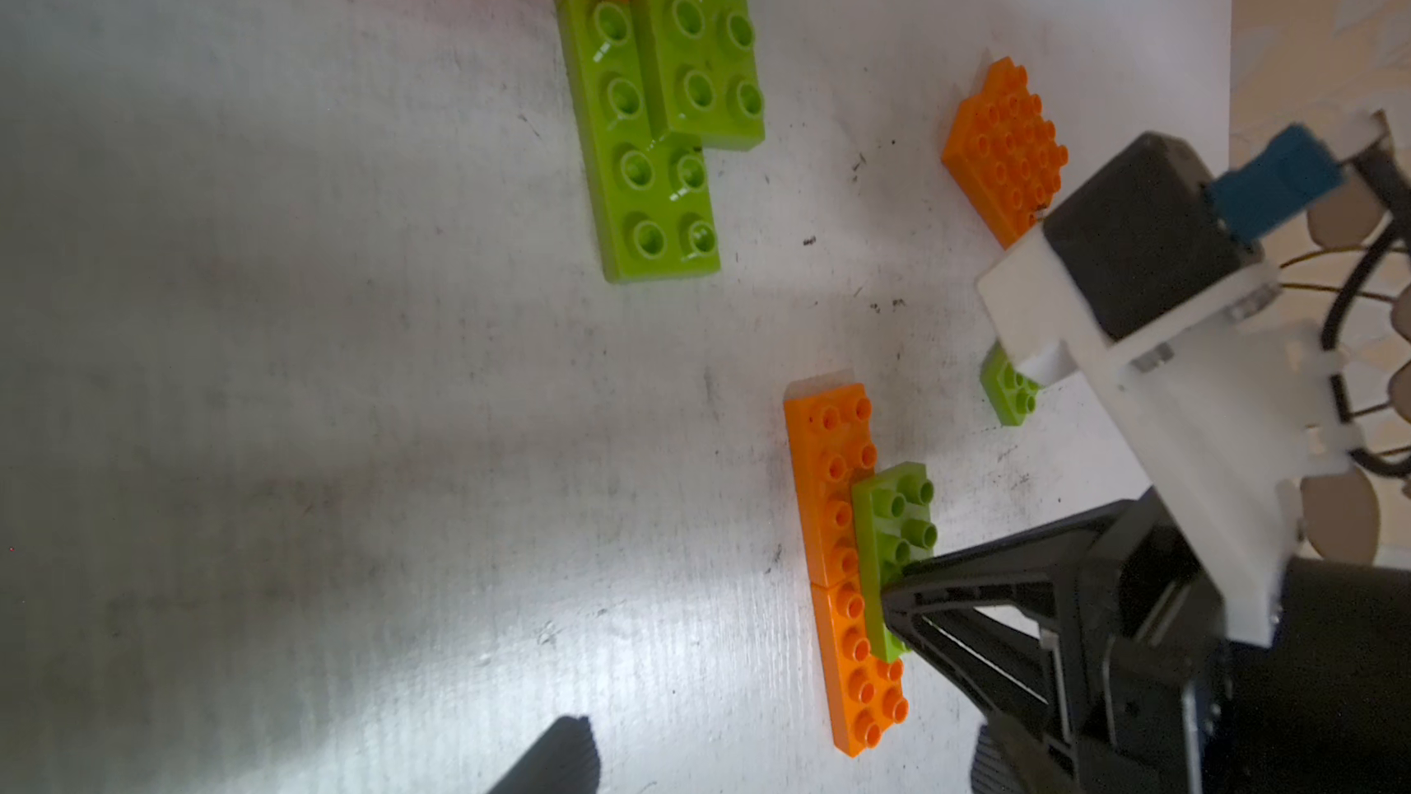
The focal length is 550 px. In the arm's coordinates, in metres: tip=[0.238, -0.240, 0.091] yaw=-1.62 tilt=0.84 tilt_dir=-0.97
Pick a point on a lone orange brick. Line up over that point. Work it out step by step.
Lone orange brick: pixel (1009, 155)
Where the gripper would land: (602, 629)
Offset right in the picture ≈ 0.184 m
Offset up in the picture ≈ 0.169 m
Picture right, in the arm's axes = (cos(yaw), sin(yaw)) = (cos(-1.62), sin(-1.62)) = (-0.049, -0.999)
Picture up, in the arm's axes = (-sin(yaw), cos(yaw)) = (0.999, -0.049)
Move = offset right × picture right + offset up × picture up = 0.184 × (-0.049, -0.999) + 0.169 × (0.999, -0.049) = (0.160, -0.192) m
New position = tip + move = (0.238, -0.240) + (0.160, -0.192) = (0.398, -0.432) m
Length of the move = √(0.160² + (-0.192)²) = 0.250 m
Lined up before moving (within 0.02 m)? 0.250 ≥ 0.02, so no
